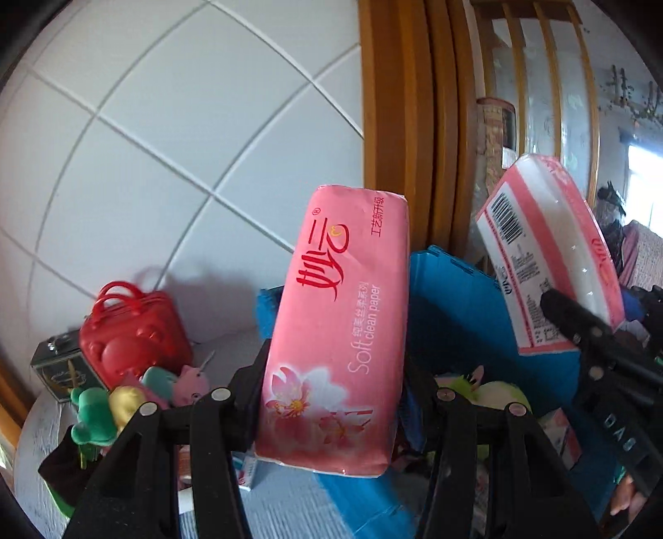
farther from lens, the tissue pack at pixel (x=336, y=332) or the blue bin at pixel (x=456, y=315) = blue bin
the red toy suitcase at pixel (x=133, y=328) observed depth (centimeters) = 44
Distance (the spot at (x=216, y=327), the blue bin at pixel (x=456, y=315)) (centimeters) = 67
3D distance between the red toy suitcase at pixel (x=133, y=328) and the tissue pack at pixel (x=336, y=332) (centimeters) = 58
camera-to-spot at (x=323, y=268) distance (centimeters) = 10
less depth (the spot at (x=478, y=395) vs the spot at (x=359, y=114)) = spot at (x=478, y=395)
the spot at (x=478, y=395) to the spot at (x=428, y=398) straight line (centimeters) = 32
